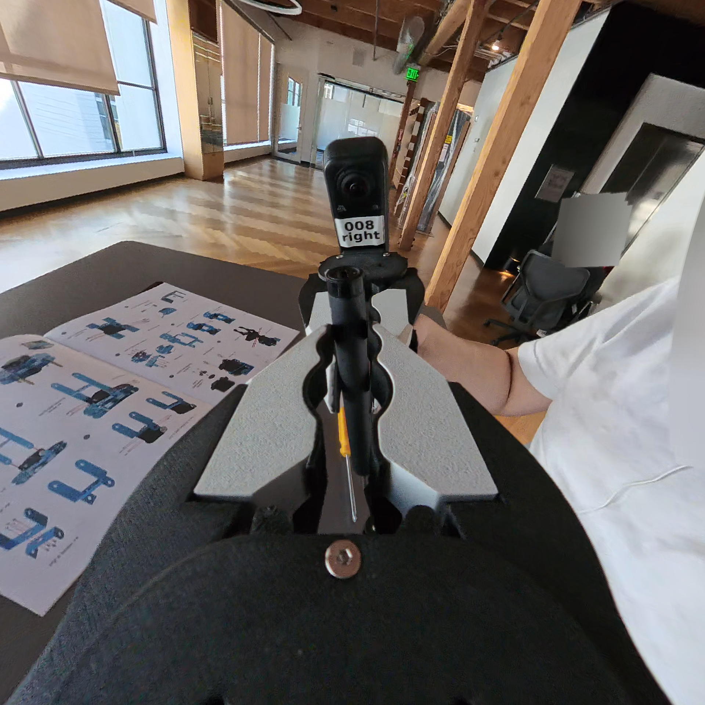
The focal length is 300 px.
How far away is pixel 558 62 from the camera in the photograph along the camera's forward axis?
3.901 metres

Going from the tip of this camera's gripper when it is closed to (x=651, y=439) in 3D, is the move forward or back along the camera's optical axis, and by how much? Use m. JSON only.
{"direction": "forward", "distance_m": 0.095}

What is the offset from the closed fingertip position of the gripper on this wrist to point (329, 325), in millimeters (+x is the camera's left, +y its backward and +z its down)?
(9, 25, 3)

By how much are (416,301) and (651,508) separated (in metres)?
0.246

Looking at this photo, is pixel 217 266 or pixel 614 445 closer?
pixel 614 445

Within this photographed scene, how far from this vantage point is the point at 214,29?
4.800 meters

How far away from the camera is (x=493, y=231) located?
4776 mm

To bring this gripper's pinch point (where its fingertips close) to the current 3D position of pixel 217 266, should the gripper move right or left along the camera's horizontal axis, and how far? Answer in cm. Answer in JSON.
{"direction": "left", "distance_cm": 30.7}

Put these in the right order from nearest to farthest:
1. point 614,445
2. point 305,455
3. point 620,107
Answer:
point 305,455 < point 614,445 < point 620,107

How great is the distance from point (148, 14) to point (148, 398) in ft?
21.103

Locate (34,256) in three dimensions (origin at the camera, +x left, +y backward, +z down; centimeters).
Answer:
(255.4, -237.5, -76.8)

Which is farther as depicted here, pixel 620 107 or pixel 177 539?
pixel 620 107

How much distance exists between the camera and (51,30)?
115.75 inches

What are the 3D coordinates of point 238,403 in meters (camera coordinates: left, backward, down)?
(0.034, -0.088, 0.015)

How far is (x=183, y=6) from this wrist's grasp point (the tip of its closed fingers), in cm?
671.3

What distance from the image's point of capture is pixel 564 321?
2.539 meters

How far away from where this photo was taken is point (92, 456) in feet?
0.949

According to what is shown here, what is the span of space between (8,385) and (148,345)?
0.140m

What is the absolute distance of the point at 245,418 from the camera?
0.083 metres

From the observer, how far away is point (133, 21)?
4.062m

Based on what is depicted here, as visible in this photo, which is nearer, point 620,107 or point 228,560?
point 228,560

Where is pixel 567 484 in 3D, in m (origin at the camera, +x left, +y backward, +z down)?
(-0.213, -0.292, 0.131)

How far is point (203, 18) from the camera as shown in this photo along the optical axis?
451.2 cm

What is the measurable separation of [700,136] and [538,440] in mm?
6213

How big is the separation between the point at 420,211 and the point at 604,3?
105.76 inches

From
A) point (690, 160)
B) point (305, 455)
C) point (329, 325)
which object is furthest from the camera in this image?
point (690, 160)

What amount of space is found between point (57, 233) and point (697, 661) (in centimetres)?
414.7
